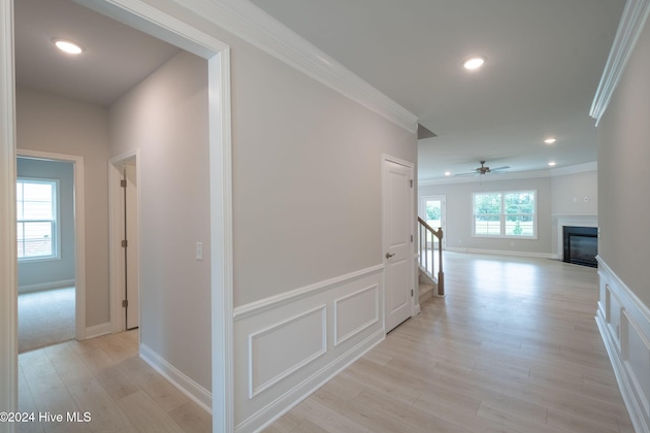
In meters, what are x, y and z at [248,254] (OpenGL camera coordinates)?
(-0.49, -0.24, -1.86)

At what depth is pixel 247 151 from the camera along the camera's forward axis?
185cm

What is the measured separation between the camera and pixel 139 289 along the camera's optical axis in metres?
2.86

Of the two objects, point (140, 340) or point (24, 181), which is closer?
point (140, 340)

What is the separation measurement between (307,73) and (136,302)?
337 cm

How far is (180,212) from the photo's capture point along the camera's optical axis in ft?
7.68

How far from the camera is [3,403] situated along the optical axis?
1016 mm

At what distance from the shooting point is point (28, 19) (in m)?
1.96

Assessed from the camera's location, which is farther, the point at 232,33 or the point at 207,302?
the point at 207,302

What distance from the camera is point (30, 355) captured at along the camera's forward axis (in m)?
2.92

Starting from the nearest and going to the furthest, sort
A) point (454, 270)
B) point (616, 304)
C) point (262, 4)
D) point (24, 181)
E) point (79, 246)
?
point (262, 4), point (616, 304), point (79, 246), point (24, 181), point (454, 270)

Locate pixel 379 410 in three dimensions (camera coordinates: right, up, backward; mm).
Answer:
(388, -1390, -2067)

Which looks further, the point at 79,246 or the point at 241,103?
the point at 79,246

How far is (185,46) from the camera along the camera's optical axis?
1.64 meters

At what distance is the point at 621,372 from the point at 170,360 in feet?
12.1

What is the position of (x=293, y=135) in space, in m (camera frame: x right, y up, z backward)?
(-0.23, 0.60, -2.16)

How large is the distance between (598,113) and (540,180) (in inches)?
252

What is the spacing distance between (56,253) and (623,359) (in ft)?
27.7

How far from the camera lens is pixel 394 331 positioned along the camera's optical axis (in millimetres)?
3427

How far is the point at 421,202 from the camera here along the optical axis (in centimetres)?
1132

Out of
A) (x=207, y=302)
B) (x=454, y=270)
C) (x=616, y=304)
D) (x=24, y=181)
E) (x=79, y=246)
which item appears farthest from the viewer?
(x=454, y=270)

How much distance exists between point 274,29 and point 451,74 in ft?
5.34

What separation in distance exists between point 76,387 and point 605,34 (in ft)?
15.8
